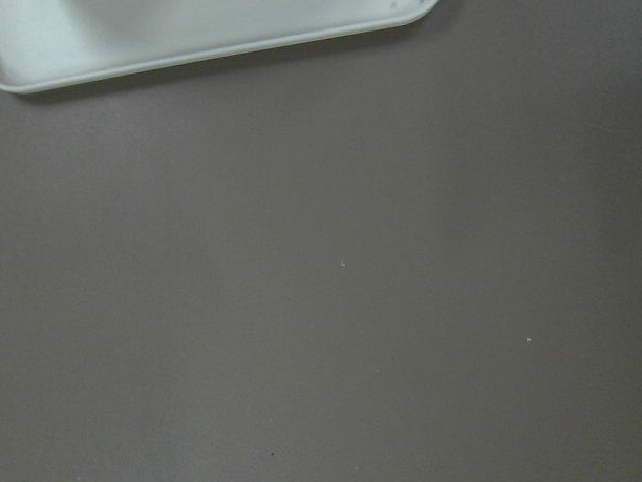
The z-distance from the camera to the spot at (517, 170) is 288 mm.
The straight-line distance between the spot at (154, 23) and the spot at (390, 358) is 257 mm.
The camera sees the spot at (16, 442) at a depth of 318 mm.
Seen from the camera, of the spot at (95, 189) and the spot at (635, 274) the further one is the spot at (95, 189).
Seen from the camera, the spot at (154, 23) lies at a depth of 312 mm.
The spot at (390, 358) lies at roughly 291 mm from the camera.
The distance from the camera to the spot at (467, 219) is 290 mm.
